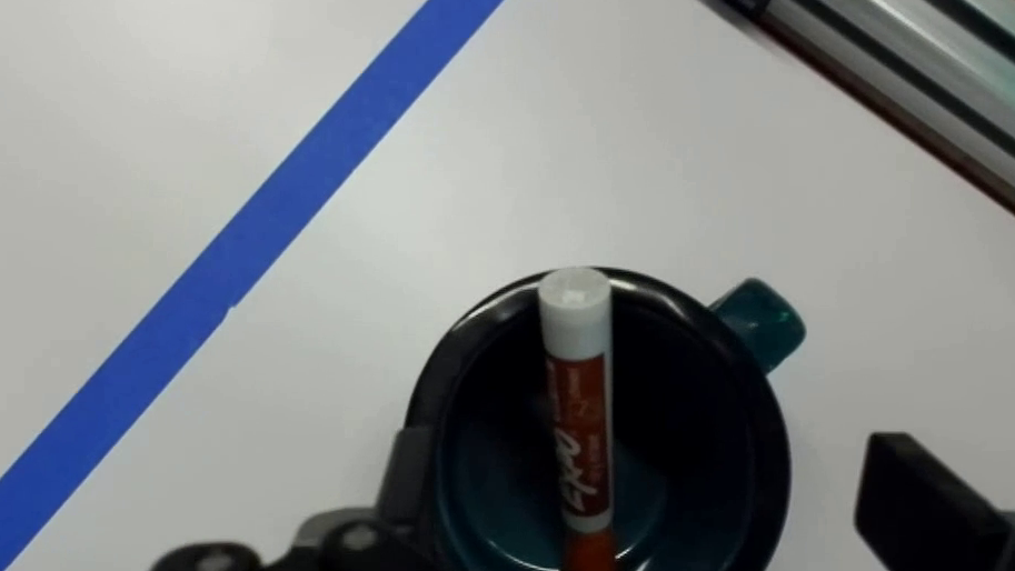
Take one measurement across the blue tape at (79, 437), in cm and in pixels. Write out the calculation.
True size ≈ 2.3 cm
Edges: (124, 340), (170, 380)
Apparent size = √((170 - 124)² + (380 - 340)²) = 61 px
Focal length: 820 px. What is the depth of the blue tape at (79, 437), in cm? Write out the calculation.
Depth = focal length × true size / apparent size = 820 × 2.3 / 61 = 30.9 cm
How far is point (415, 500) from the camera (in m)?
0.13
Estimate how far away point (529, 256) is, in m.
0.32
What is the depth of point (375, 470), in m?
0.30
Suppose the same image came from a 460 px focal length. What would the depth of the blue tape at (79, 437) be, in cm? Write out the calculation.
Depth = focal length × true size / apparent size = 460 × 2.3 / 61 = 17.3 cm
